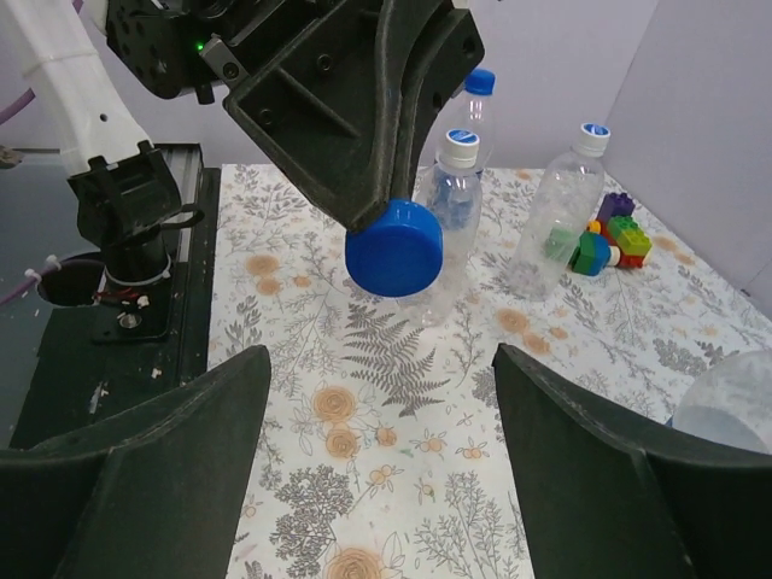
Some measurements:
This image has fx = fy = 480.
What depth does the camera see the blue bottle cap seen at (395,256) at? roughly 5 inches
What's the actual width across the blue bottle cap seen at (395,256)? roughly 1 inch
